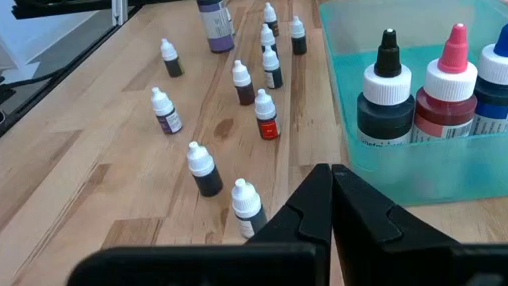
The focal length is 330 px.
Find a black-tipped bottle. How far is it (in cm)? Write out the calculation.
Location: (384, 100)
Edges: (363, 88), (409, 88)
Apparent size = 409 - 363 = 46 px
Physical size ≈ 2.6 cm
Distance = focal length * physical size / apparent size = 330 * 2.6 / 46 = 18.7 cm
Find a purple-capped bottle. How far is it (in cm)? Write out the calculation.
Location: (213, 11)
Edges: (199, 8), (222, 1)
Apparent size = sqrt((222 - 199)^2 + (8 - 1)^2) = 24 px
Physical size ≈ 3.1 cm
Distance = focal length * physical size / apparent size = 330 * 3.1 / 24 = 42.6 cm
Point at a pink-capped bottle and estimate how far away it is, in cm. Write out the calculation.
Location: (447, 100)
Edges: (442, 138), (454, 25)
Apparent size = sqrt((454 - 442)^2 + (138 - 25)^2) = 114 px
Physical size ≈ 6.5 cm
Distance = focal length * physical size / apparent size = 330 * 6.5 / 114 = 18.8 cm
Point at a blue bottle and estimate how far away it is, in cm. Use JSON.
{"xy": [507, 58], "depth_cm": 18.8}
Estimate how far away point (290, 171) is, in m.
0.265
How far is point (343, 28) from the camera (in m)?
0.390
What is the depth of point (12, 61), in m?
2.206
